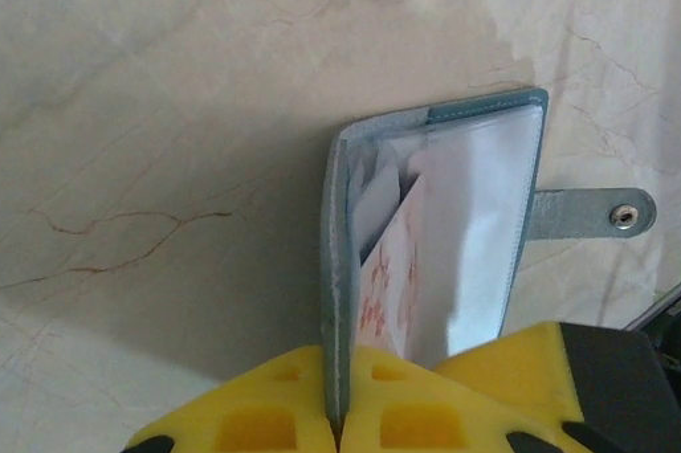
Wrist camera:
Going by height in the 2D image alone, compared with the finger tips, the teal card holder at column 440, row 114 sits higher.
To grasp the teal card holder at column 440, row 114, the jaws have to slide right.
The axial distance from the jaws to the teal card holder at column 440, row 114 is 0.072 metres.
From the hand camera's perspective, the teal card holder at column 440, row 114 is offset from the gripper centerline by 0.025 metres up.
